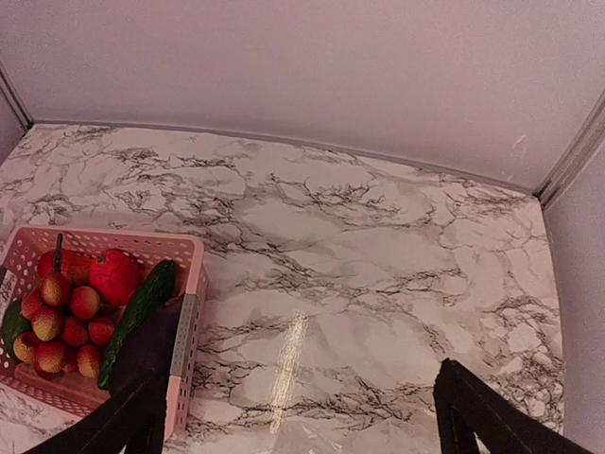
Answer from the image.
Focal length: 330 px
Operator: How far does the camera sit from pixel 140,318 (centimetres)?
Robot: 32.3 cm
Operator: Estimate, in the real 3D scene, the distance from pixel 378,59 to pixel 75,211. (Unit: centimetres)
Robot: 52.1 cm
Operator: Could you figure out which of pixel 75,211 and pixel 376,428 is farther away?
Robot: pixel 75,211
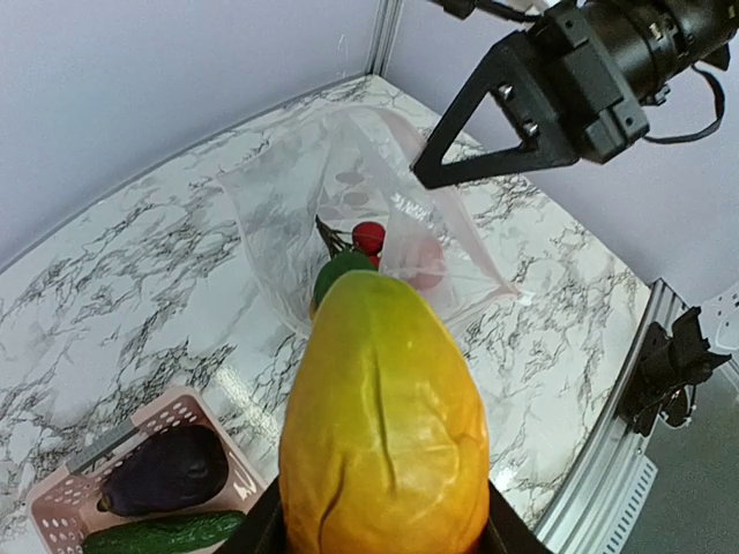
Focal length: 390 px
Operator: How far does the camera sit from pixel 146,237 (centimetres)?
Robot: 45.4 cm
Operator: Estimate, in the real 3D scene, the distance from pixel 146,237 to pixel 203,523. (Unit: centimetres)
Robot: 36.1 cm
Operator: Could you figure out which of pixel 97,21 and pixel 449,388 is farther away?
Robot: pixel 97,21
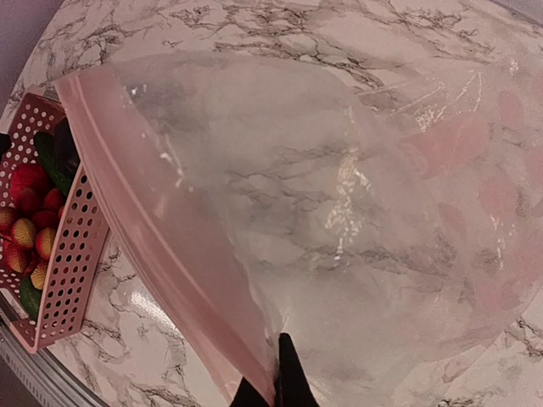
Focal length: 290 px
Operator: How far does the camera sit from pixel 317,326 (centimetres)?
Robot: 25.3 cm
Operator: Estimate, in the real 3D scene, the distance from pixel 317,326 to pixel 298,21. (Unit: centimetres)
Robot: 33.5 cm
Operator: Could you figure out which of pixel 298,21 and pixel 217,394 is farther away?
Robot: pixel 298,21
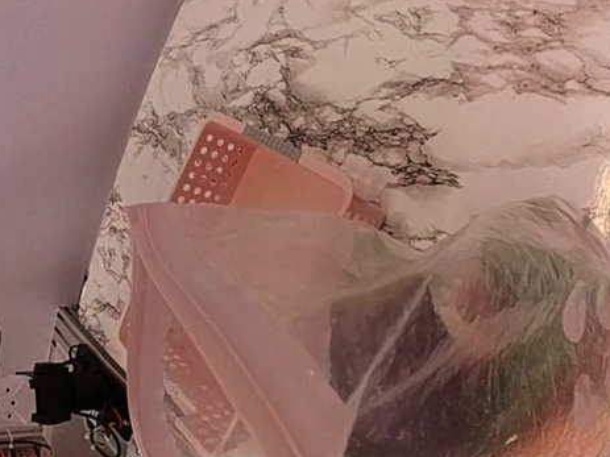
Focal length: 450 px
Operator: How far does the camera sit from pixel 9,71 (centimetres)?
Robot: 58.0 cm
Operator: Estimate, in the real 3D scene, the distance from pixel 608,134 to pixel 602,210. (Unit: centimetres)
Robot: 6.3 cm
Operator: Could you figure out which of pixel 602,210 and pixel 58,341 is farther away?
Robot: pixel 58,341
